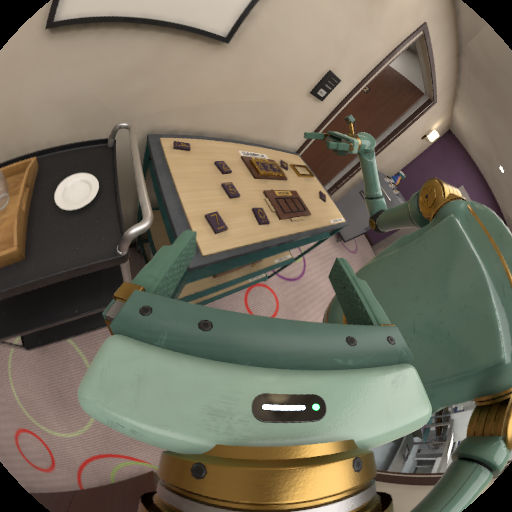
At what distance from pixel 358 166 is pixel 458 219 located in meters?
1.84

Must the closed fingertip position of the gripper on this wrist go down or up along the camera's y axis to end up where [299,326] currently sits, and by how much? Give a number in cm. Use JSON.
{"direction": "down", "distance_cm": 2.5}

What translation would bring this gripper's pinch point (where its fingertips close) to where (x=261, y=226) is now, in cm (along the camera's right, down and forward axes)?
(0.8, -8.9, 44.1)

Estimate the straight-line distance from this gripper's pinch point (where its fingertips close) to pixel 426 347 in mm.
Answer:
302

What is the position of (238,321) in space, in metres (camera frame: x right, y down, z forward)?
(-0.006, 0.021, 0.062)

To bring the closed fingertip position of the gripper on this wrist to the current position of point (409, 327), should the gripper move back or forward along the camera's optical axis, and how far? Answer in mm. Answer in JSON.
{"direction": "forward", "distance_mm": 92}

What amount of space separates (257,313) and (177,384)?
146.3 centimetres

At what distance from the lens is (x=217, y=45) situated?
0.35 m

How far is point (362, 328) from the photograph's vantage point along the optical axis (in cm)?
6.7

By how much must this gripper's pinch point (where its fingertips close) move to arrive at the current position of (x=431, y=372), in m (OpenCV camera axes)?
(0.259, 0.178, 0.026)

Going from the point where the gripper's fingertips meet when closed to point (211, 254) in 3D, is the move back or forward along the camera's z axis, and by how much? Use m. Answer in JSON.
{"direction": "forward", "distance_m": 0.315}

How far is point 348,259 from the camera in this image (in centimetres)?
251.5

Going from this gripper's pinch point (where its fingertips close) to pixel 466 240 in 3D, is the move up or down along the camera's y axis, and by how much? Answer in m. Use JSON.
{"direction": "up", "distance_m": 0.026}

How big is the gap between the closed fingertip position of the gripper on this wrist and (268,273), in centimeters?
153.6

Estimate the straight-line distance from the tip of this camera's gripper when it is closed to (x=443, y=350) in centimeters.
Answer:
31.0

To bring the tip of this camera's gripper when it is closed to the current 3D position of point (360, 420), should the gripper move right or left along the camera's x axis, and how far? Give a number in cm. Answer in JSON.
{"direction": "right", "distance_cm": 1.9}

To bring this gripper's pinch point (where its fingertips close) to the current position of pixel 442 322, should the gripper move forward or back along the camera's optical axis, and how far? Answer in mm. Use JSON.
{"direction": "forward", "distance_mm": 44}

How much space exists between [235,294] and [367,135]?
1.26m

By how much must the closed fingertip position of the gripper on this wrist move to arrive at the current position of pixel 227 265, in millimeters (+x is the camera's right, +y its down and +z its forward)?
(-100, 31, 477)

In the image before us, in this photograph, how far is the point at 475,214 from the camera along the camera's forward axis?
0.21m
